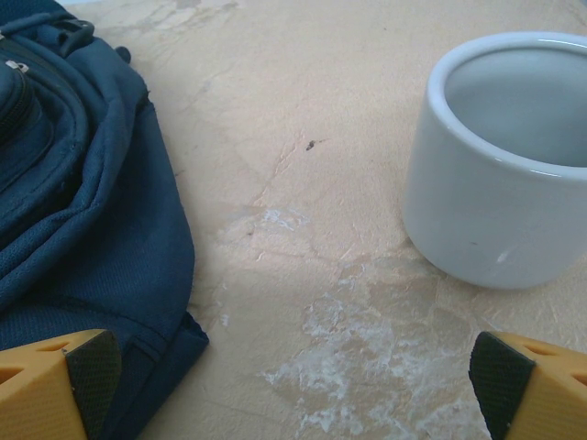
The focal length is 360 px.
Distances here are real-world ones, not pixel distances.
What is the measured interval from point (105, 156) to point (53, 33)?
13.7 centimetres

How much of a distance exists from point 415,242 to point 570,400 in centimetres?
10.0

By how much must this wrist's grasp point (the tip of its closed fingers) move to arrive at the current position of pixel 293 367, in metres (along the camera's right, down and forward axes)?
(0.000, 0.025, 0.048)

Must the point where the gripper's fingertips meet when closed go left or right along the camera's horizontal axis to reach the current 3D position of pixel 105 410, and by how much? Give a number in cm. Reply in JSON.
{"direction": "left", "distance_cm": 4.8}

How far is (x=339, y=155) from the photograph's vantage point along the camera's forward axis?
20.8 centimetres

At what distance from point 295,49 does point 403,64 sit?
0.083 metres

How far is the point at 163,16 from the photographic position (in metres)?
0.341

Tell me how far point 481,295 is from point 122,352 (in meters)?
0.141

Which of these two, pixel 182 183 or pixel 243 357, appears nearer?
pixel 243 357

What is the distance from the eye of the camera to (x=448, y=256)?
0.147 meters

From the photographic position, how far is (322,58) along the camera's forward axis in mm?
271

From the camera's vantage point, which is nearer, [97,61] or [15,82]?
[15,82]

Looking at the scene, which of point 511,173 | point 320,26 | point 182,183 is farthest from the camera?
point 320,26

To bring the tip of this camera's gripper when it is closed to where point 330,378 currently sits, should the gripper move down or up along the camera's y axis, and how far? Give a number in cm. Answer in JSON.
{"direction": "down", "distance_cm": 2.8}

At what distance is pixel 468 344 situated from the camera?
0.140 metres

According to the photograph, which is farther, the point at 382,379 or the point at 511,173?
the point at 382,379

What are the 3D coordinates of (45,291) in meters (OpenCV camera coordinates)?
(-0.090, 0.027, 0.131)

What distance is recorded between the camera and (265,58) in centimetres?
27.9

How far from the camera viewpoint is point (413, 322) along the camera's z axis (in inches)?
5.81

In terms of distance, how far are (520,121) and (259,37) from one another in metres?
0.224

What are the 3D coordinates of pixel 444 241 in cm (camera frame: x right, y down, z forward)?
(6.1, 1.0, 14.5)

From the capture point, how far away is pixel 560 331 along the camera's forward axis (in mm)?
140

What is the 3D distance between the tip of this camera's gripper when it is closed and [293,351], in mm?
56

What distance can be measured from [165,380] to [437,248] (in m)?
0.119

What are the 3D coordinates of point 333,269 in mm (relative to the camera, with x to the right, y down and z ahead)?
(19, 23, 165)

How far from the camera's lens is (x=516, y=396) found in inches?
3.00

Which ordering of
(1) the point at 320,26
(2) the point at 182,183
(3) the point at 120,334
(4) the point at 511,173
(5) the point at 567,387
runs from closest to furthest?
(5) the point at 567,387, (4) the point at 511,173, (3) the point at 120,334, (2) the point at 182,183, (1) the point at 320,26
